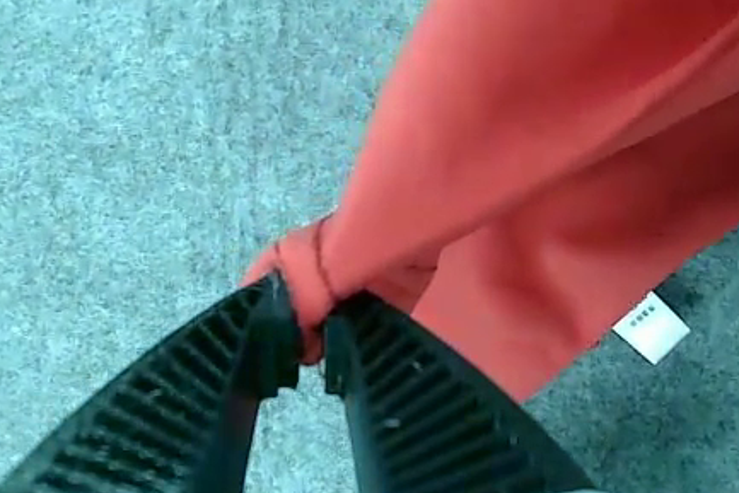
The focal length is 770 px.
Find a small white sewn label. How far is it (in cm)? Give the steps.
Location: (649, 330)
Edges: (632, 348), (671, 309)
Apparent size = √((671 − 632)² + (348 − 309)²) = 55 px
Actual size ≈ 1.6 cm
Depth = focal length × actual size / apparent size = 770 × 1.6 / 55 = 22.4 cm
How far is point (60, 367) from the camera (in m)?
0.282
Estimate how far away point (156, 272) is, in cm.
27.6
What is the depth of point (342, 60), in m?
0.260
